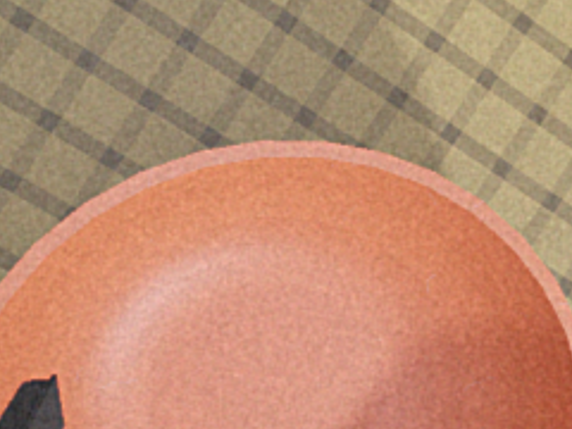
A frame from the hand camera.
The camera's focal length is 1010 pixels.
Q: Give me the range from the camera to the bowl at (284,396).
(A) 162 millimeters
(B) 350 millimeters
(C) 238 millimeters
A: (C) 238 millimeters
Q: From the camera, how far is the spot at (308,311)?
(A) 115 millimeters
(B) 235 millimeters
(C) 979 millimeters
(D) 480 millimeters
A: (B) 235 millimeters
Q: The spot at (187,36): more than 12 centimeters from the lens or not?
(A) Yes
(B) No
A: (A) Yes
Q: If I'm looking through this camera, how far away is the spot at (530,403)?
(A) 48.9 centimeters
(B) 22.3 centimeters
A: (B) 22.3 centimeters
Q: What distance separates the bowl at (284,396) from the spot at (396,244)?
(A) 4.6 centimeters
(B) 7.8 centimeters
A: (A) 4.6 centimeters
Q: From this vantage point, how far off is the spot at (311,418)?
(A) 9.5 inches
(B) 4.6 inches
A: (A) 9.5 inches
